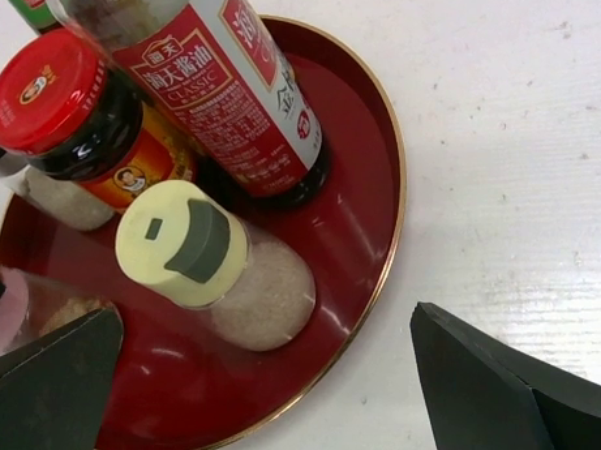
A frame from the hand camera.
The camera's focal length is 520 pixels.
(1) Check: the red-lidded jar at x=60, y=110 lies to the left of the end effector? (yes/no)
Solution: Yes
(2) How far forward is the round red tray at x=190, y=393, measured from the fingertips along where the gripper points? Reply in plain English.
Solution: Roughly 4.8 centimeters.
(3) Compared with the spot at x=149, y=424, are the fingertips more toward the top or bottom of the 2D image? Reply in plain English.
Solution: The fingertips are nearer the top of the 2D image than the spot at x=149, y=424.
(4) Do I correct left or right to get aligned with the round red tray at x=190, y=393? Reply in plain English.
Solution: Left, judging by the image.
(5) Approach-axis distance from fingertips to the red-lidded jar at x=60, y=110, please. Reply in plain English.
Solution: Around 10.7 centimeters to go.
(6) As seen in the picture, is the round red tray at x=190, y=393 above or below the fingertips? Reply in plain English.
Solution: In the picture, the round red tray at x=190, y=393 is below the fingertips.
